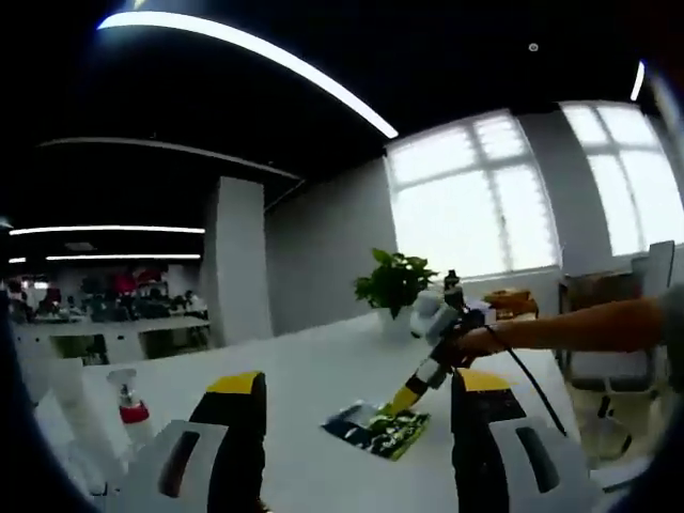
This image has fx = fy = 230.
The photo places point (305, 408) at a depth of 0.38 metres.
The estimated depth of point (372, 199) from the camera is 2.70 metres.
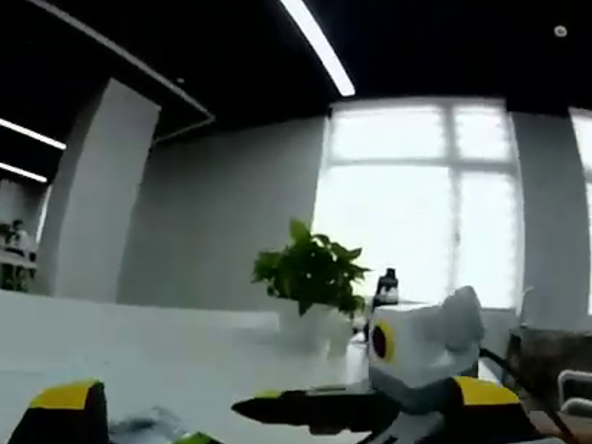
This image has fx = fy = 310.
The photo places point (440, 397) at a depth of 0.15 metres.
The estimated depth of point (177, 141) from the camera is 3.65 metres.
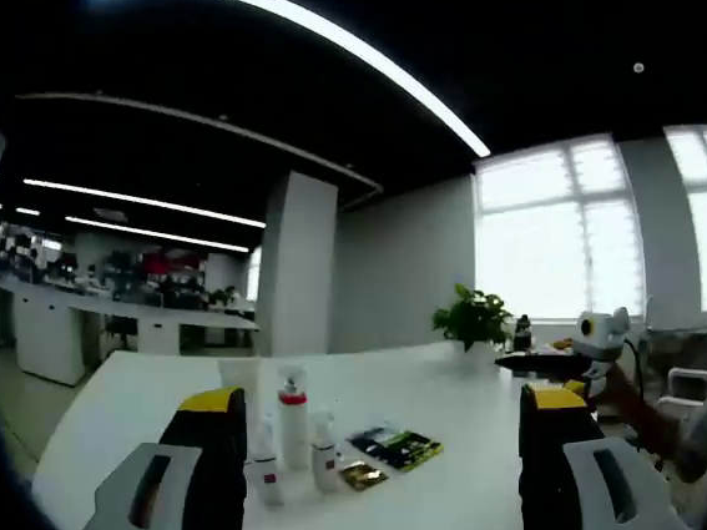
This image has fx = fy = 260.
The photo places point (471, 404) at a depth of 0.59 metres.
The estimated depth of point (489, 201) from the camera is 2.52 metres.
